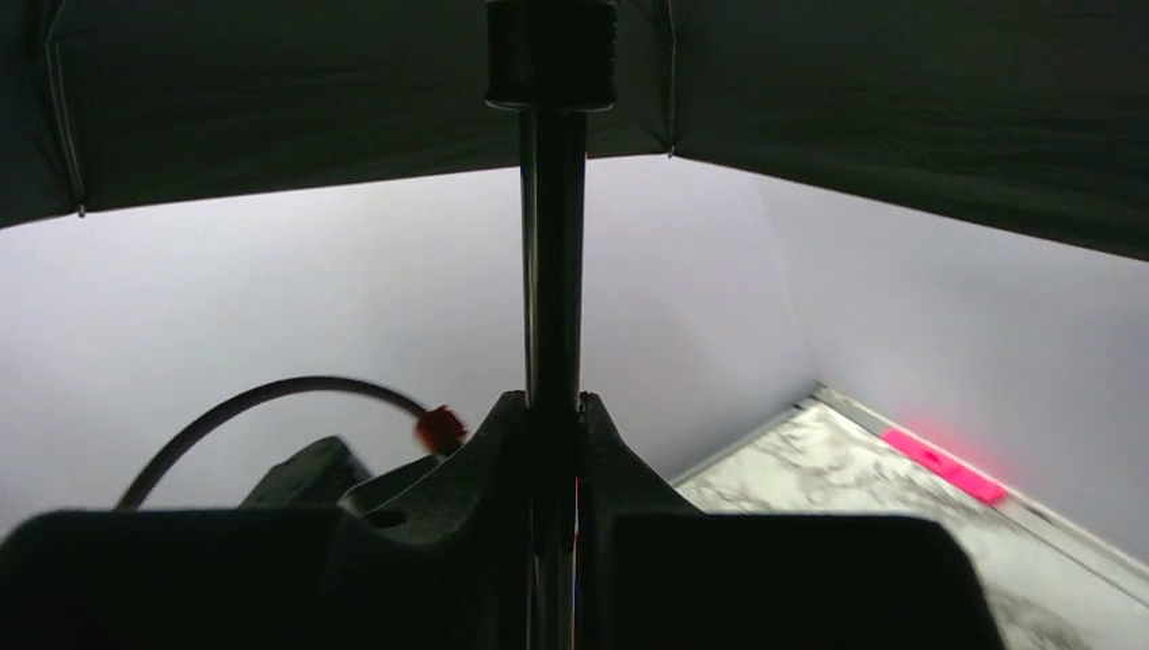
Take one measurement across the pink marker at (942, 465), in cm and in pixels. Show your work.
Actual span ≈ 15.2 cm
Edge pixels: (885, 433), (1002, 499)
Apparent span = sqrt((1002 - 885)^2 + (499 - 433)^2) = 134 px
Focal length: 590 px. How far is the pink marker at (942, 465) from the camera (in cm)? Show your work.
Distance from the camera = focal length * actual span / apparent span = 590 * 15.2 / 134 = 66.9 cm
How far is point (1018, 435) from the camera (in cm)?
59.7
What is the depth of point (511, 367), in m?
0.780
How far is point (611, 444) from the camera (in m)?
0.103
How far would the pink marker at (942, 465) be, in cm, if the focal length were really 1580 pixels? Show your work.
Distance from the camera = focal length * actual span / apparent span = 1580 * 15.2 / 134 = 179.2 cm
